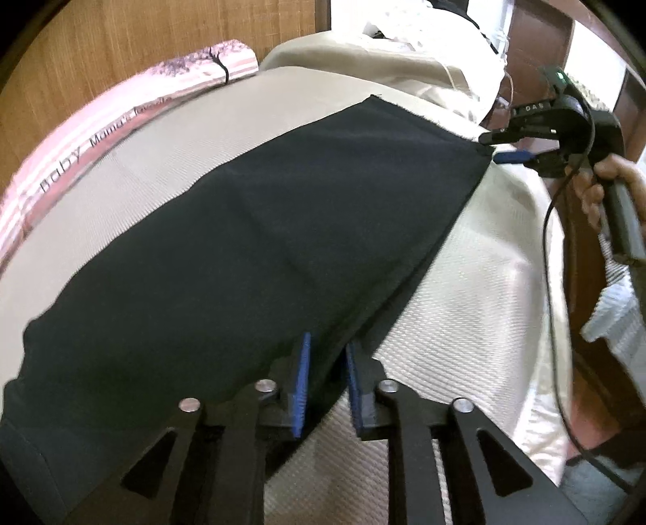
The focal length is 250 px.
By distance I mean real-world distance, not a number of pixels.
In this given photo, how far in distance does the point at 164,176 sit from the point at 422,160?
0.899ft

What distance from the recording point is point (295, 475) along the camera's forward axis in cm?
9.2

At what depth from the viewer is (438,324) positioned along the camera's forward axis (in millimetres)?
136

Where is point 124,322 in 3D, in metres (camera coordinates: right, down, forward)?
(-0.133, 0.033, 0.123)

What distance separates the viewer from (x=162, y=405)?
4.00 inches

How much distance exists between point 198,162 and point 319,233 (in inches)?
6.72

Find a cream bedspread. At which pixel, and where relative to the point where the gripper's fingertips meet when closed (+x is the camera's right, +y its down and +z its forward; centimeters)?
[464,291], offset (9.5, -2.2, 1.8)

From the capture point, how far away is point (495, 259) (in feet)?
0.536

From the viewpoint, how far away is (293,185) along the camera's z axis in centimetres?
19.0

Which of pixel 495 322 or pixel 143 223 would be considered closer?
pixel 495 322

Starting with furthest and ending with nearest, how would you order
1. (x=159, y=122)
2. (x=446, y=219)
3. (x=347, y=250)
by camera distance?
1. (x=159, y=122)
2. (x=446, y=219)
3. (x=347, y=250)

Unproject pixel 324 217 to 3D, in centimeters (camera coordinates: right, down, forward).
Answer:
(0.0, -3.9, 17.3)

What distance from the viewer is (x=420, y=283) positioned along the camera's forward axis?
0.151m

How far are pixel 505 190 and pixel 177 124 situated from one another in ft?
1.500

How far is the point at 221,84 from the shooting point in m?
0.353

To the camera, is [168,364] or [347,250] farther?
[347,250]

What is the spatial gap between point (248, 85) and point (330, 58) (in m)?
0.257

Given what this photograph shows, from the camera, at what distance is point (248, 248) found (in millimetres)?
157
